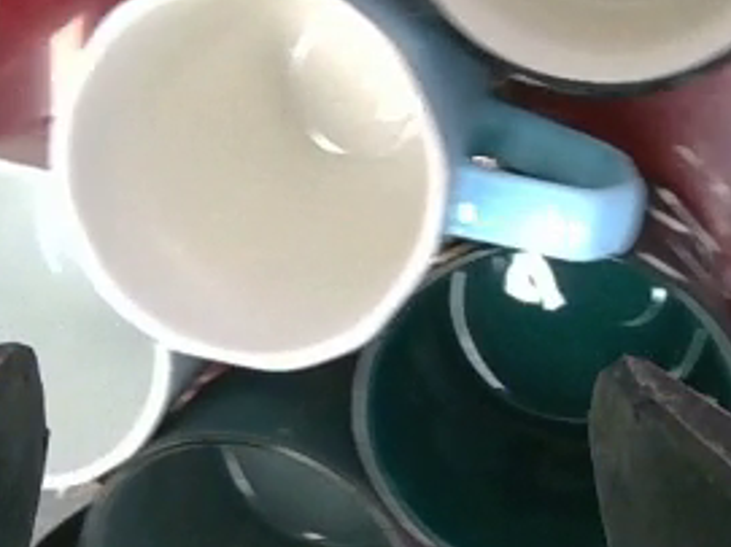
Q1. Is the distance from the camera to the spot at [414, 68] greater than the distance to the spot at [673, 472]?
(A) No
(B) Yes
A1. (B)

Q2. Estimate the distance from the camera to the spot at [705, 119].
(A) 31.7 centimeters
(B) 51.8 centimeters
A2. (A)

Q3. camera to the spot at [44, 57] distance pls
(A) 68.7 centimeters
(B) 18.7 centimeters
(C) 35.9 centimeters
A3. (C)

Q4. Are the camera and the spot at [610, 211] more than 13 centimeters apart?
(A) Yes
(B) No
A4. (A)

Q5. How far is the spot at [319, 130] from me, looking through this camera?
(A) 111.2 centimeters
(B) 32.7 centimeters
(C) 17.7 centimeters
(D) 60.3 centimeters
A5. (B)

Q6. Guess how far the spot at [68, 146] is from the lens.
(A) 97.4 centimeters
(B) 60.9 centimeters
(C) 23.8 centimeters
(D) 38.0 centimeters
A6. (C)

